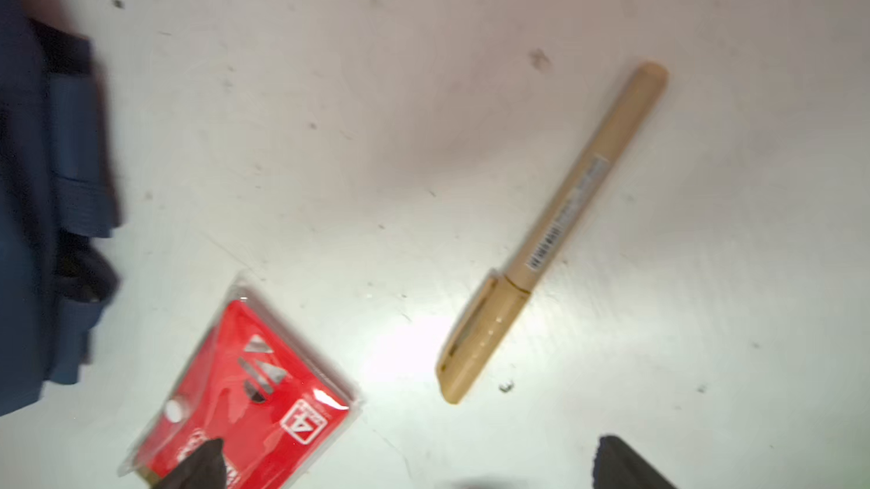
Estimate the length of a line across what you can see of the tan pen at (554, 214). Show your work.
Real size ≈ 14.1 cm
Endpoints: (440, 390), (654, 63)
Size in pixels = √((654 - 440)² + (390 - 63)²) = 391 px
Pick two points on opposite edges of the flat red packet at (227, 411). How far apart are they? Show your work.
Real size ≈ 8.4 cm
Endpoints: (180, 373), (303, 473)
Size in pixels = √((303 - 180)² + (473 - 373)²) = 159 px
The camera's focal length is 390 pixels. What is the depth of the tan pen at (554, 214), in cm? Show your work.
Depth = focal length · real size / size in pixels = 390 · 14.1 / 391 = 14.1 cm
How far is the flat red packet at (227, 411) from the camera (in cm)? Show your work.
Depth = focal length · real size / size in pixels = 390 · 8.4 / 159 = 20.6 cm
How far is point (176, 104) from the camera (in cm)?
18.7
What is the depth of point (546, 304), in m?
0.160
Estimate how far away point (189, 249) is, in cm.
20.5
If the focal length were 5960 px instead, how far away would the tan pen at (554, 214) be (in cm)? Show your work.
Depth = focal length · real size / size in pixels = 5960 · 14.1 / 391 = 214.9 cm
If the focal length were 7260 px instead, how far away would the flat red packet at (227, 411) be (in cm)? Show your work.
Depth = focal length · real size / size in pixels = 7260 · 8.4 / 159 = 383.5 cm
